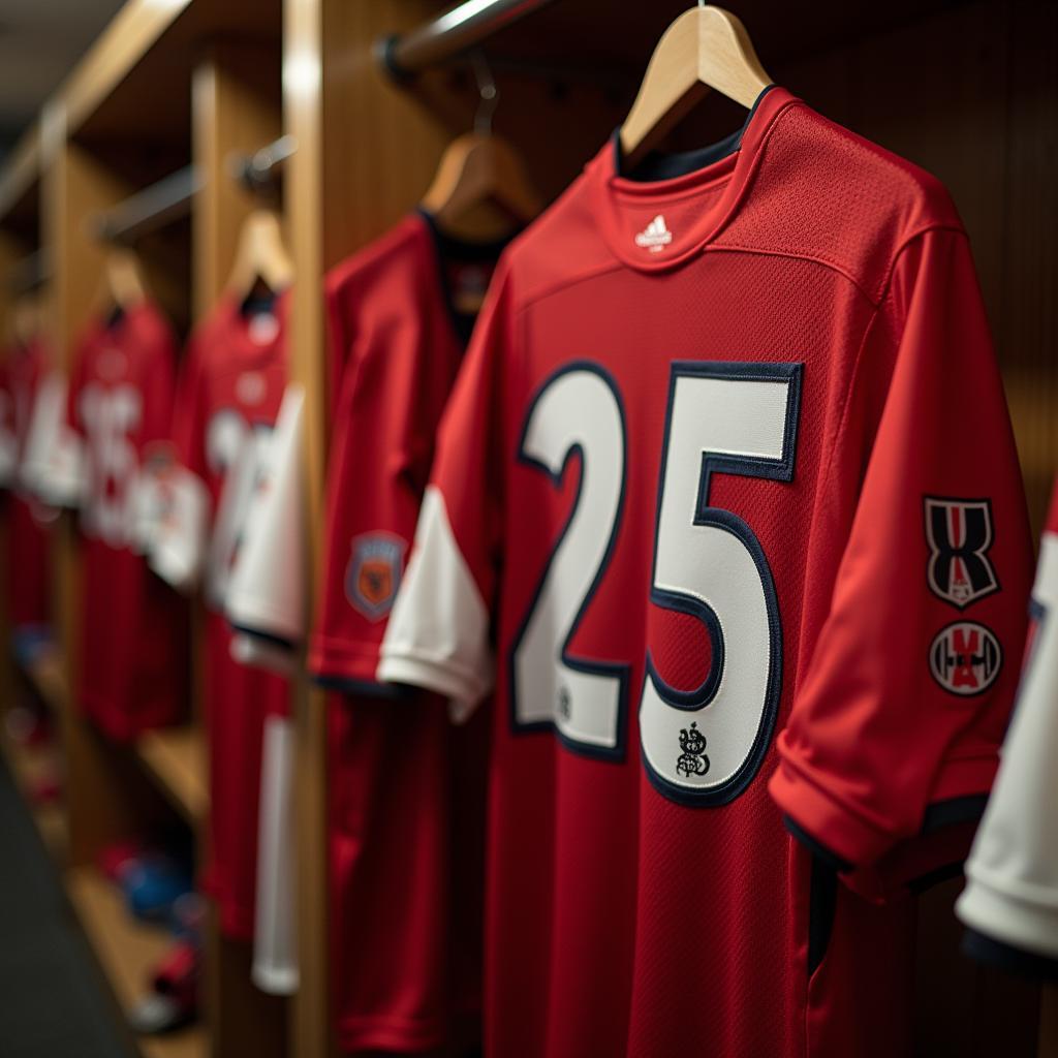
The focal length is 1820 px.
Q1. Check: the red football jersey near (386, 741) nearer than 3 meters to camera? (Y/N)
A1. Y

Q2. Camera distance of the wooden coat hanger near (480, 176)? Tell me briefly.
A2. About 1.42 meters.

Q3. Estimate, in the real 3D scene, the distance from the red football jersey near (386, 741) to the wooden coat hanger near (480, 176). Tell me briefly.
A3. They're about 0.46 meters apart.

Q4. I'm wondering how far the spot at (548, 380) is from the jersey short sleeve near (913, 578). Tell me briefly.
A4. It's about 0.38 meters.

